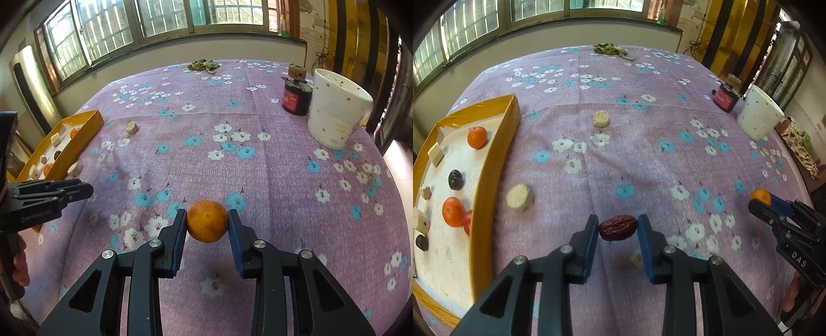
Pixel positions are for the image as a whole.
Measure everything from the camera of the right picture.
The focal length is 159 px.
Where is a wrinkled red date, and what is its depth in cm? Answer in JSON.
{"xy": [618, 228], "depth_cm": 11.2}
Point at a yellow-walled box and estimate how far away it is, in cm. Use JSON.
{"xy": [490, 166], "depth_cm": 13.0}
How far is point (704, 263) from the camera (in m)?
0.068
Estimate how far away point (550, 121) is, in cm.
20.3
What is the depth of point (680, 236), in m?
0.145
